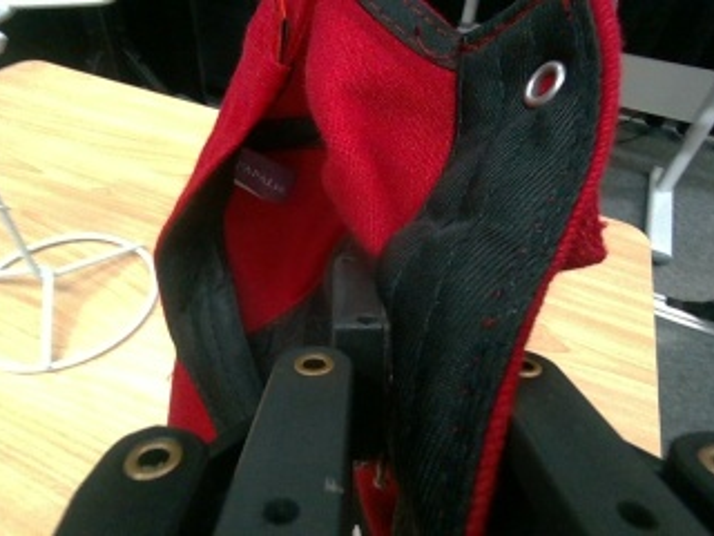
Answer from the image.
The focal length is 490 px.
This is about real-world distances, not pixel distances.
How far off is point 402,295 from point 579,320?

34.1 centimeters

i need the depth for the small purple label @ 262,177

14.8 centimeters

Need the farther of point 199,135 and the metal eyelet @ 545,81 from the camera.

Point 199,135

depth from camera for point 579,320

38.4 centimeters

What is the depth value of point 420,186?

9.8 centimeters

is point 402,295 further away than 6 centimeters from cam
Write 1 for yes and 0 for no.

1

